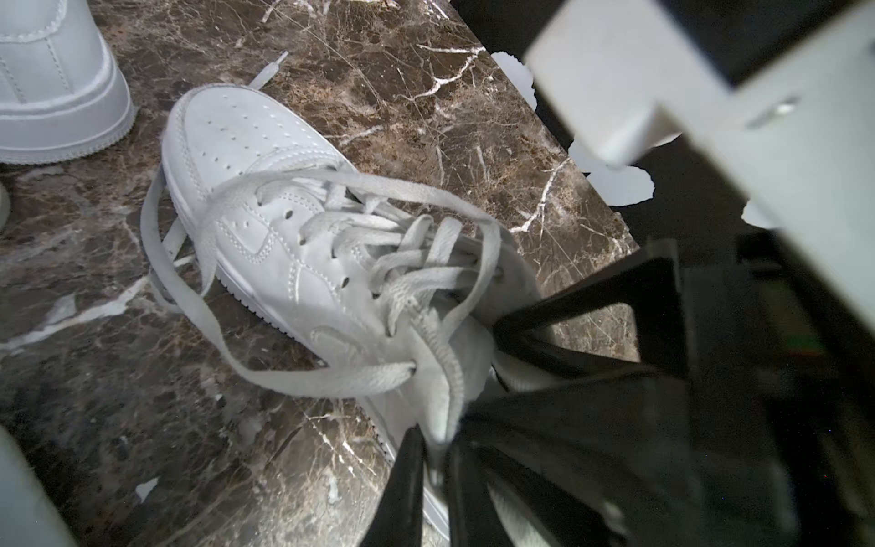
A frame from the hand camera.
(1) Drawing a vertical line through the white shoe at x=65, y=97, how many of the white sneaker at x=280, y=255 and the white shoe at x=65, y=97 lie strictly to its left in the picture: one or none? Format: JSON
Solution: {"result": "none"}
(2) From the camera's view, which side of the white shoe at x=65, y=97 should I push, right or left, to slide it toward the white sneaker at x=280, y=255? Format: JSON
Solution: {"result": "left"}
